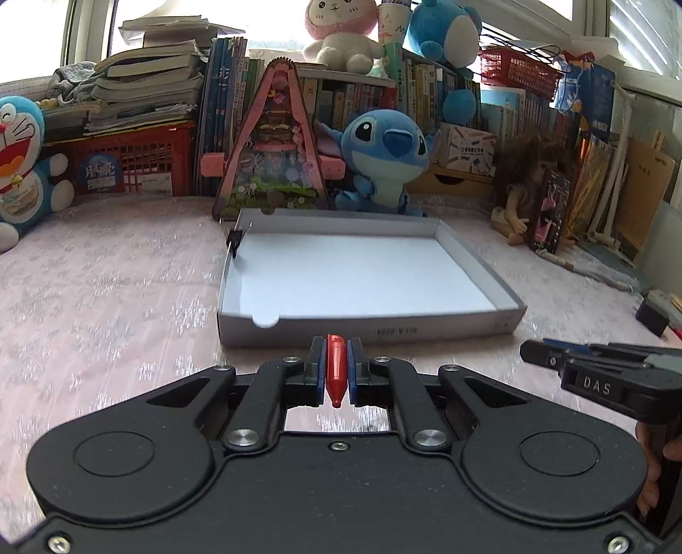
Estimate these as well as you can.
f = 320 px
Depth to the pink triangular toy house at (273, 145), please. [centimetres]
43.7 cm, roughly.

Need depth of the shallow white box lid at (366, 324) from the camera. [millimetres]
Roughly 254 mm.

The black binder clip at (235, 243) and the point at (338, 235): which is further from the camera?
It would be the point at (338, 235).

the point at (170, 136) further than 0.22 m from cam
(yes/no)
Yes.

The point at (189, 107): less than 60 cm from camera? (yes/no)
Yes.

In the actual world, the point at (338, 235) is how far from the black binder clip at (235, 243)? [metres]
About 0.164 m, straight-line.

